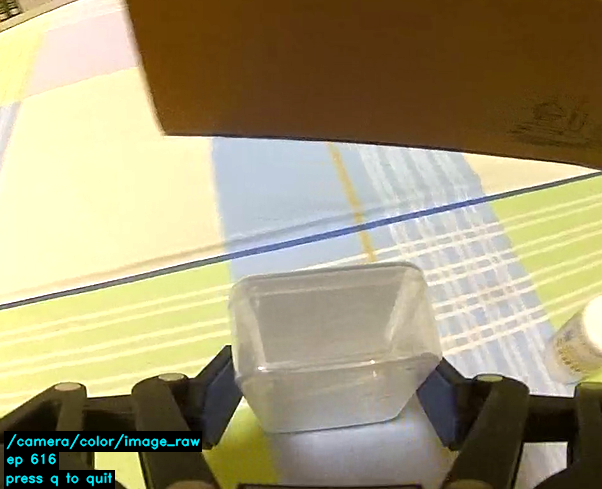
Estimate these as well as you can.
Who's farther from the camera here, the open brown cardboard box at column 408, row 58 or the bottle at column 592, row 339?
The open brown cardboard box
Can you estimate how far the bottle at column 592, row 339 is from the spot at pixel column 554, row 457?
Around 6.1 centimetres
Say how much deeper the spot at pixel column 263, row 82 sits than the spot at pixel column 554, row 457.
Around 6.5 centimetres
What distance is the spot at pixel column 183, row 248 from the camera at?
Around 24.4 centimetres
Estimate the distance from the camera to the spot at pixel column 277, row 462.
Around 18.8 centimetres
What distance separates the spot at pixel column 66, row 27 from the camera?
Around 36.2 centimetres
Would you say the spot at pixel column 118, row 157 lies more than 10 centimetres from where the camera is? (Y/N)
Y
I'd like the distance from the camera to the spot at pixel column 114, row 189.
Around 26.5 centimetres
